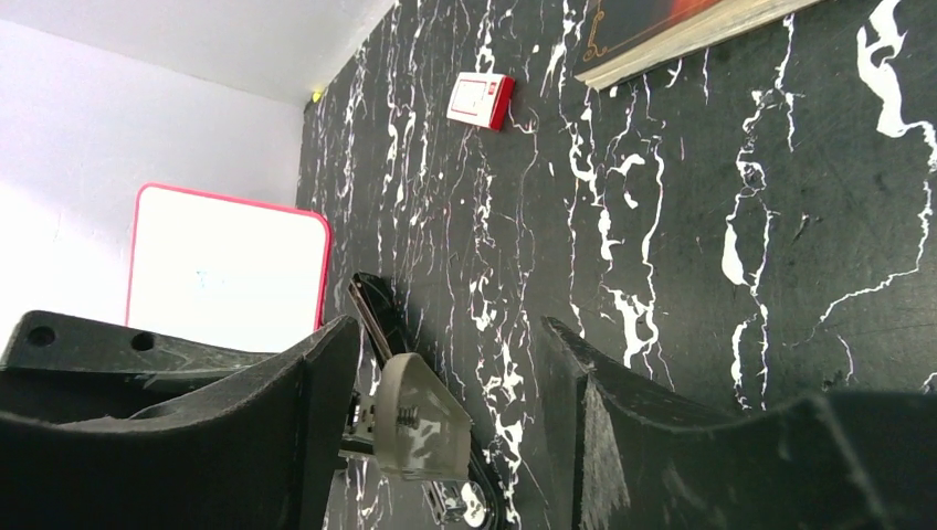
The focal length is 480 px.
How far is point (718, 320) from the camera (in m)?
0.208
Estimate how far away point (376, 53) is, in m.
0.606
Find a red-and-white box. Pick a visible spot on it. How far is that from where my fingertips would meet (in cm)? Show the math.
Where the fingertips would meet: at (444, 326), depth ~ 14.9 cm
Red-and-white box: at (480, 99), depth ~ 36.8 cm
Forward = object depth - fingertip depth = 36.8 - 14.9 = 21.9 cm
Right of the fingertips ~ 1.6 cm
Down from the fingertips ~ -14.8 cm
Total distance = sqrt(forward**2 + right**2 + down**2) = sqrt(21.9**2 + 1.6**2 + (-14.8)**2) = 26.5 cm
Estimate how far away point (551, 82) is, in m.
0.319
